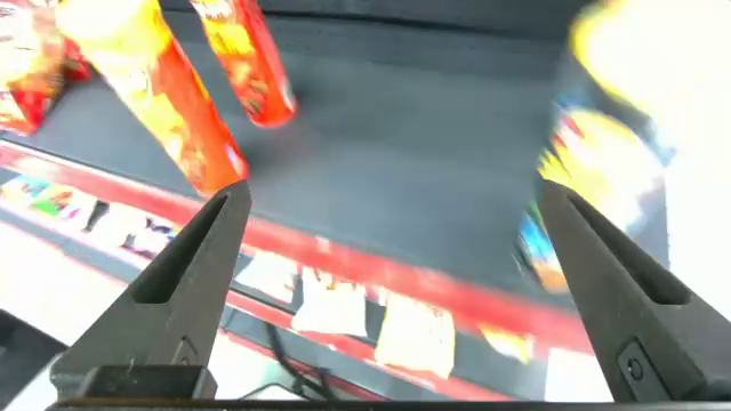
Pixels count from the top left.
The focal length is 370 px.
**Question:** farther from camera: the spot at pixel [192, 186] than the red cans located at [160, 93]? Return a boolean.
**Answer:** true

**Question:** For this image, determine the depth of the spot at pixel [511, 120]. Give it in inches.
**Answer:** approximately 17.3 inches

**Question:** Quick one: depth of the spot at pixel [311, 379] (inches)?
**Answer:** approximately 44.7 inches

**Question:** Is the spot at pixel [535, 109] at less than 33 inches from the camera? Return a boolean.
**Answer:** true

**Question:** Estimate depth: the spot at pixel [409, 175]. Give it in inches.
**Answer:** approximately 16.5 inches

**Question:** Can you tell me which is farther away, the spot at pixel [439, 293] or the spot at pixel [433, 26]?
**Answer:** the spot at pixel [433, 26]

